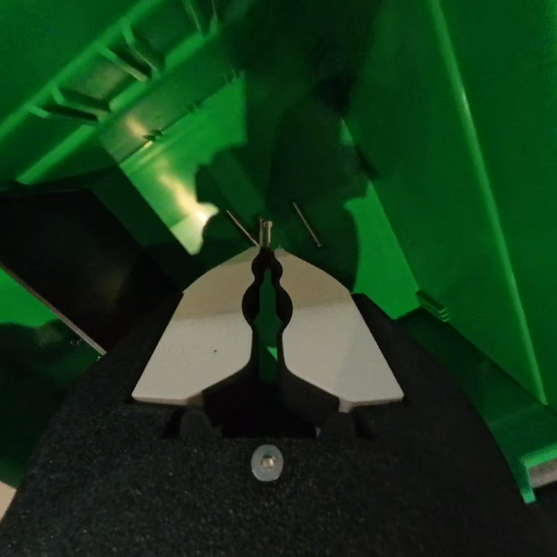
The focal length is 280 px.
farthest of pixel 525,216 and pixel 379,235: Pixel 379,235
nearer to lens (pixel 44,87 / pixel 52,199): Pixel 44,87
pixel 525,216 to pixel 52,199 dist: 171 millimeters
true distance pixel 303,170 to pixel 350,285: 79 millimeters
